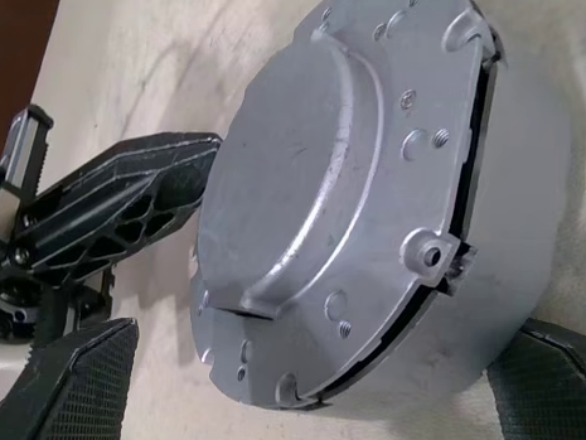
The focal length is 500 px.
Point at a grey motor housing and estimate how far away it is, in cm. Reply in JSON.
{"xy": [384, 199], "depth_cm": 8.0}
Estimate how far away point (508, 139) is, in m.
0.074
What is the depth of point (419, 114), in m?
0.076
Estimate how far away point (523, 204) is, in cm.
7.7
